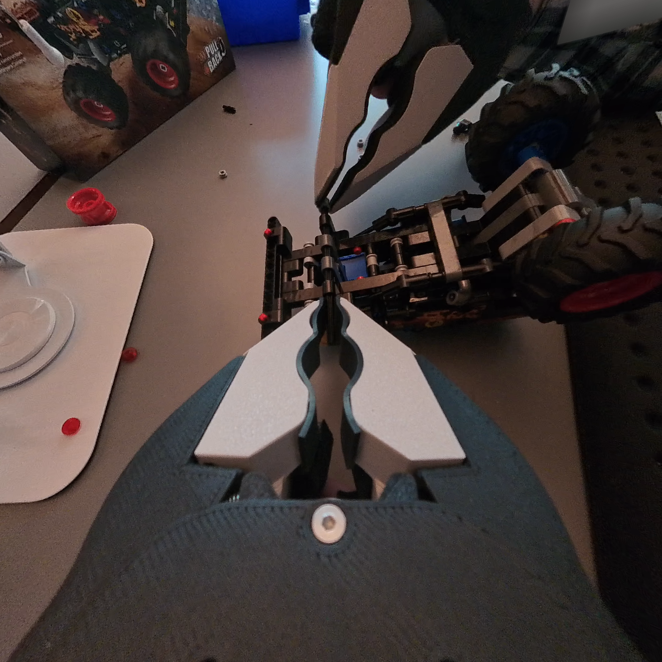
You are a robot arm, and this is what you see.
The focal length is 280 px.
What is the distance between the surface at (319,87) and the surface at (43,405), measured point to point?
~43.9 centimeters.
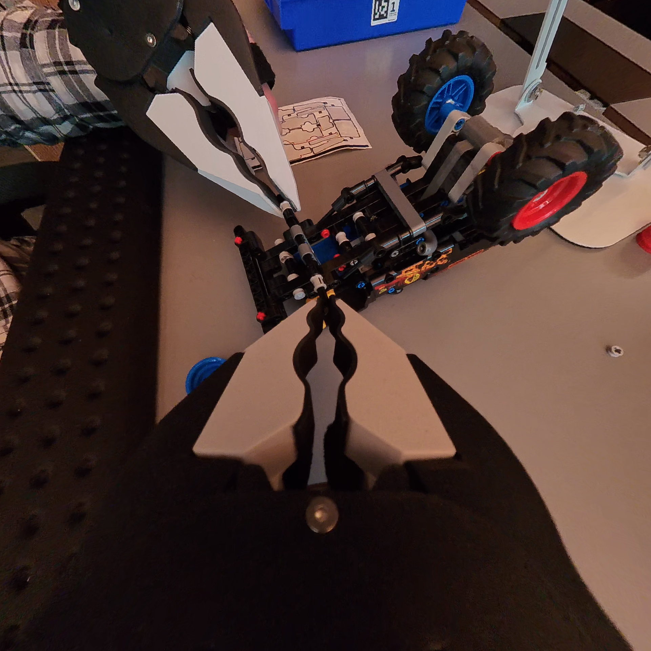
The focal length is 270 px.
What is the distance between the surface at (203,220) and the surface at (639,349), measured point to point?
~36.6 centimeters.
